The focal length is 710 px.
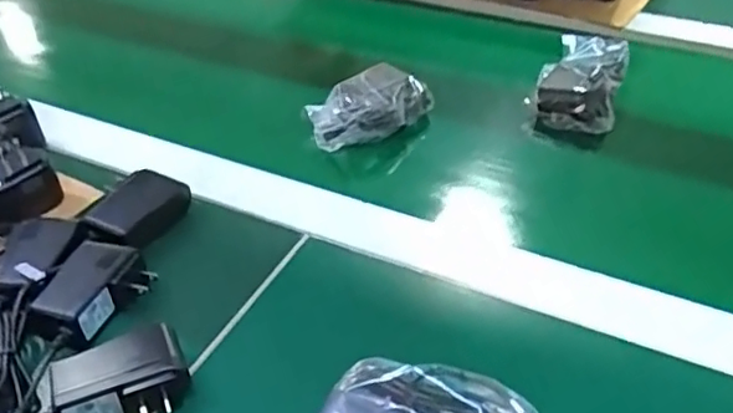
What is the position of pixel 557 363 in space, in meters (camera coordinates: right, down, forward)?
(0.116, 0.096, 0.436)

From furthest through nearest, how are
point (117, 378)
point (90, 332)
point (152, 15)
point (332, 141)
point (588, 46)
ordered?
1. point (152, 15)
2. point (588, 46)
3. point (332, 141)
4. point (90, 332)
5. point (117, 378)

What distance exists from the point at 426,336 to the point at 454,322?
0.02 meters

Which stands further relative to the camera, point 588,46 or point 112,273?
point 588,46

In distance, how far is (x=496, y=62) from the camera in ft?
2.78

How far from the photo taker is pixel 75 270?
0.47 meters

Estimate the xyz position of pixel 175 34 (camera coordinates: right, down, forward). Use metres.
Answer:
(-0.272, -0.245, 1.020)

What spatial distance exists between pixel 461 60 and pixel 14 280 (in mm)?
587

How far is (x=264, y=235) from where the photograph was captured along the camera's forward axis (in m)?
0.53

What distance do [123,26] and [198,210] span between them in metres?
0.60

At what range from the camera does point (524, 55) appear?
2.700ft

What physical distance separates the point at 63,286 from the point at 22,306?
0.03 m

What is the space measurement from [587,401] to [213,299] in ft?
0.82

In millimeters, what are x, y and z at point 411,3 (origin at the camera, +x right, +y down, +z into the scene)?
(57, -257, 903)

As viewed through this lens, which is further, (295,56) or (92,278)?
(295,56)

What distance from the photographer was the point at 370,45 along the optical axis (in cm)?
94.5

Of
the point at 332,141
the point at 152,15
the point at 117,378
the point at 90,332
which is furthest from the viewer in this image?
the point at 152,15

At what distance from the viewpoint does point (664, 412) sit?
0.40 metres

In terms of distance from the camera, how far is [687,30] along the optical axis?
791 mm

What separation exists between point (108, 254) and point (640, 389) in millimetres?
344

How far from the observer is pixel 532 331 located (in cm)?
45.4

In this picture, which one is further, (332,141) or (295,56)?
(295,56)

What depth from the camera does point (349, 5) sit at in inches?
37.59
